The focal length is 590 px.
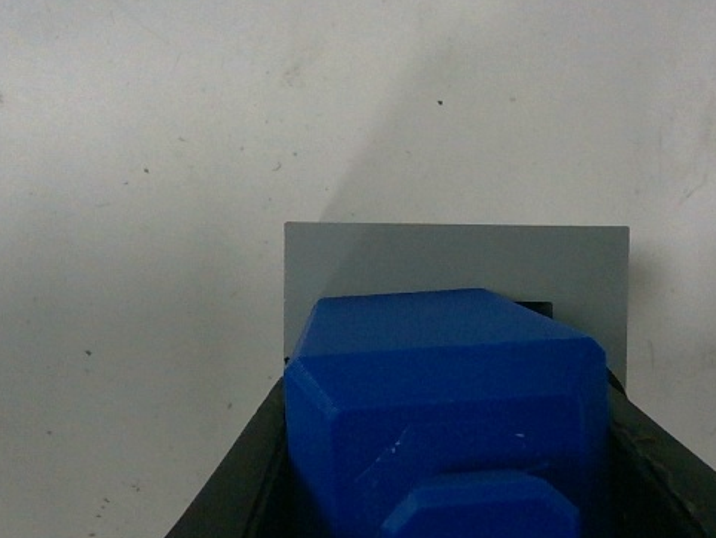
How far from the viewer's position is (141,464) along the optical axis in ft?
0.76

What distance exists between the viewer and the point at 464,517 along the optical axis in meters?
0.07

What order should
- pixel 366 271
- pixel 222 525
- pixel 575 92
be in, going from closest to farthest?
pixel 222 525
pixel 366 271
pixel 575 92

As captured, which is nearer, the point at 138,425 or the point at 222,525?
the point at 222,525

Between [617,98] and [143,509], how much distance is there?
24.5cm

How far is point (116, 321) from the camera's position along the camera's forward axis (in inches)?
9.08

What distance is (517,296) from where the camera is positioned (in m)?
0.15

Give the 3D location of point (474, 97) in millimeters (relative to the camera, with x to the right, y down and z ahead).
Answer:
(45, -67, 227)

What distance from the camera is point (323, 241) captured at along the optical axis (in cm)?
15.1

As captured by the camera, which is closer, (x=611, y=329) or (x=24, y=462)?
(x=611, y=329)

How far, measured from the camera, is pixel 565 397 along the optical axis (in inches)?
2.88

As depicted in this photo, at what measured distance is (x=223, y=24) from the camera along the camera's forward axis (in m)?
0.23

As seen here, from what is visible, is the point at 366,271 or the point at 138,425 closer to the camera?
the point at 366,271

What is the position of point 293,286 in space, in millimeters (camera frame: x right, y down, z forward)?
(-17, 4, 153)

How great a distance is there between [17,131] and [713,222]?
275 mm

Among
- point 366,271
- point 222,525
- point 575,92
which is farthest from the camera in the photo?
point 575,92

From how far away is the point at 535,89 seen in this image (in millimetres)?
227

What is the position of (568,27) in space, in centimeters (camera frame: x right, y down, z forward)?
(8.2, -9.5, 22.7)

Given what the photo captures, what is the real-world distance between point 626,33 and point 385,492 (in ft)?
0.72

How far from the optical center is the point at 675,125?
0.744ft

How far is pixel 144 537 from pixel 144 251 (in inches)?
4.39

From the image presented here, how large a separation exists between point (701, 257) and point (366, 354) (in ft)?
0.67
